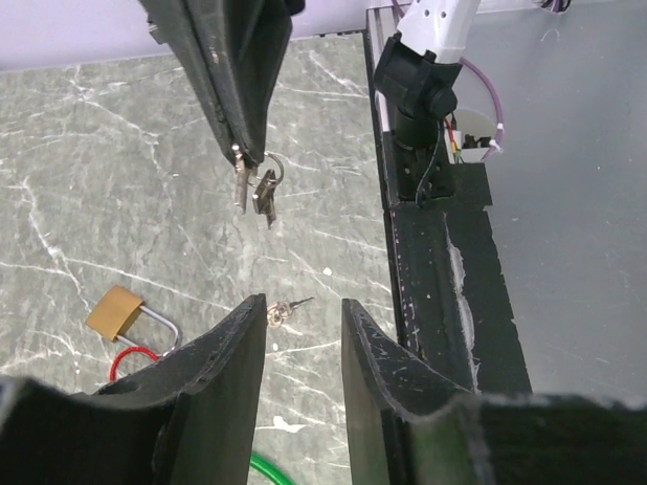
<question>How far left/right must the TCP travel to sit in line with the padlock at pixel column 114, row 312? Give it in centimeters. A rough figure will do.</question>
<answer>I need to move sideways to line up with the padlock at pixel column 114, row 312, and the move is 24 centimeters left.</answer>
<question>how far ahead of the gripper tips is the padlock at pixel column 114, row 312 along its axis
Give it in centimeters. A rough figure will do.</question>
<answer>Depth-wise, along the approach, the padlock at pixel column 114, row 312 lies in front of the fingers by 19 centimeters.</answer>
